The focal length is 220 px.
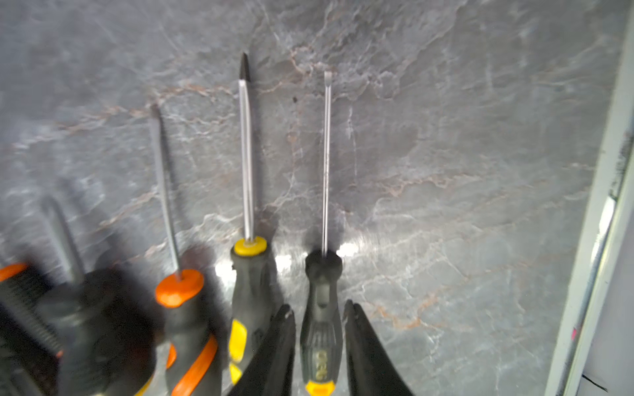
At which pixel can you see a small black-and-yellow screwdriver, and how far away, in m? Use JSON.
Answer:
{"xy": [320, 329], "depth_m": 0.107}

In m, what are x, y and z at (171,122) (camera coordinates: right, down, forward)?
(-0.061, -0.028, 0.093)

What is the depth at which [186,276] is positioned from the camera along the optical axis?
10.9cm

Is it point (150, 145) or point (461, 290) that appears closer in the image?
point (150, 145)

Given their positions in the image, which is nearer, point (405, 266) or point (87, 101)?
point (87, 101)

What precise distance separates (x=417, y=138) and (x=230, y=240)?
0.100 metres

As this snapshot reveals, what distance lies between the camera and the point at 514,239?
0.397ft

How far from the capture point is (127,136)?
0.094m

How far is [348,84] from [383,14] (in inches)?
1.05

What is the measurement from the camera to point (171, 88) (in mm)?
89

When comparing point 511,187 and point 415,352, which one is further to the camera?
point 415,352

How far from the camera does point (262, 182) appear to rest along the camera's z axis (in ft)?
0.339

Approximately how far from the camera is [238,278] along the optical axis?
0.329 ft

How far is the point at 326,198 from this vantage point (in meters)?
0.107

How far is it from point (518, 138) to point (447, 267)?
69 mm

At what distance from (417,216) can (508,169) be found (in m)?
0.048

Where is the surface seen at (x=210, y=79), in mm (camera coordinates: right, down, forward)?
(-43, -43, 89)

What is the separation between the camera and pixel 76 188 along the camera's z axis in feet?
0.326
